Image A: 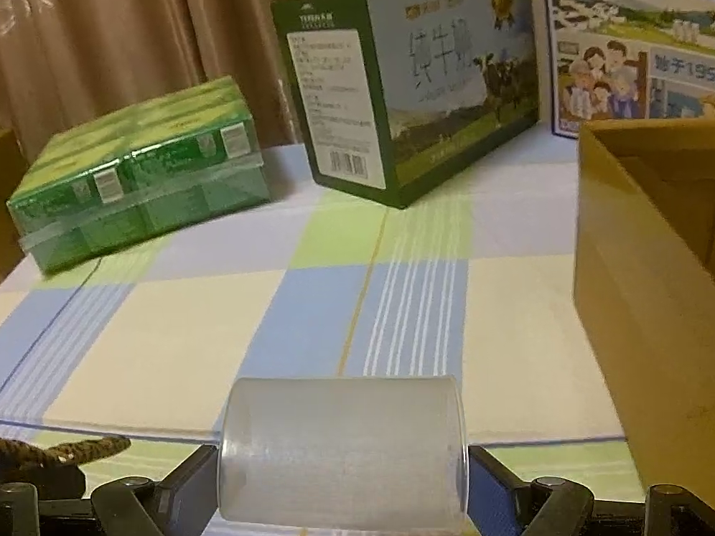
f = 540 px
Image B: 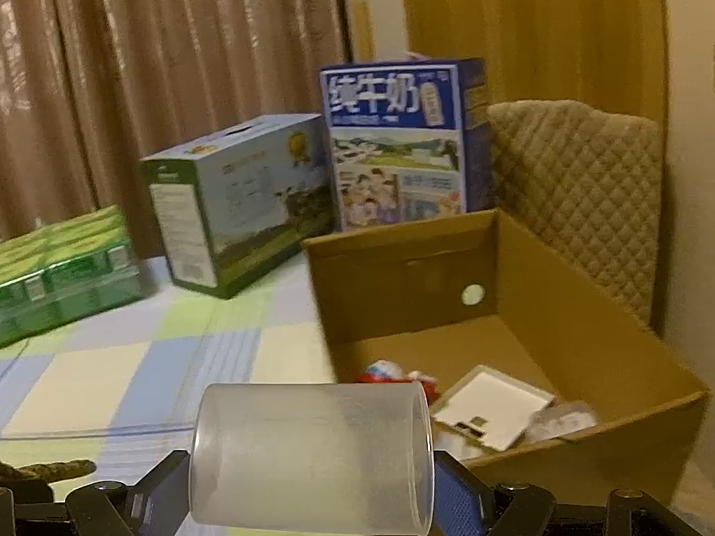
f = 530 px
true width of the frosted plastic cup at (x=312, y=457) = 4 cm
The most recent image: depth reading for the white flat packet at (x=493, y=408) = 45 cm
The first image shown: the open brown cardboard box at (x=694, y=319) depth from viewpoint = 16 cm
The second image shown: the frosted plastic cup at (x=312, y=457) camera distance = 13 cm
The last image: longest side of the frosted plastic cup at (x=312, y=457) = 6 cm
